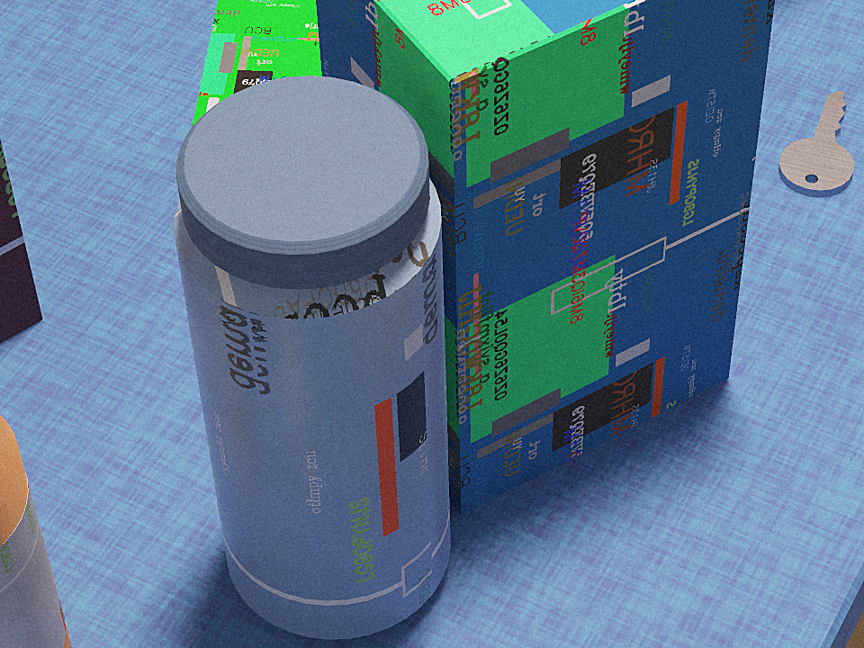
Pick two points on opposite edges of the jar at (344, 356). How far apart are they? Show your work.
Actual span ≈ 5.9 cm
Opposite edges: (195, 361), (445, 354)
Apparent span = √((445 − 195)² + (361 − 354)²) = 250 px
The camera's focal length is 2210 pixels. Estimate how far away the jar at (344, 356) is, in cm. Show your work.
Distance = focal length × actual span ÷ apparent span = 2210 × 5.9 ÷ 250 = 52.2 cm
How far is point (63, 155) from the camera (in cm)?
70.7
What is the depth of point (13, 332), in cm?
65.5
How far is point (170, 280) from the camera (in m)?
0.670
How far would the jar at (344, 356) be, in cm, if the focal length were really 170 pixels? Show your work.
Distance = focal length × actual span ÷ apparent span = 170 × 5.9 ÷ 250 = 4.0 cm
